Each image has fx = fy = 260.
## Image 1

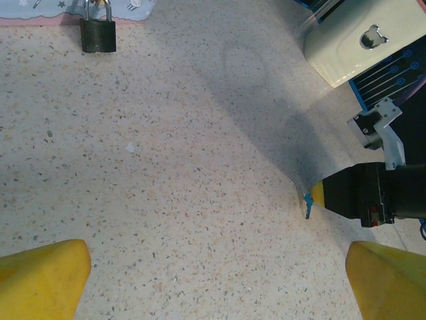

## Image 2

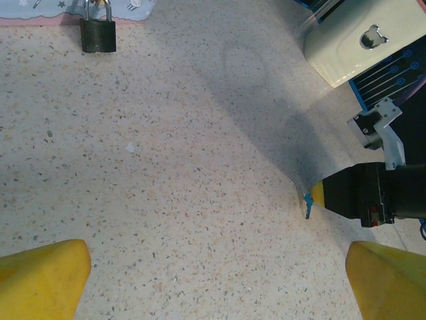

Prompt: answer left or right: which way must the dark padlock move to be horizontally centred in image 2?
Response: Right

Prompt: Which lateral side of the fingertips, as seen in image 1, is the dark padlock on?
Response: Left

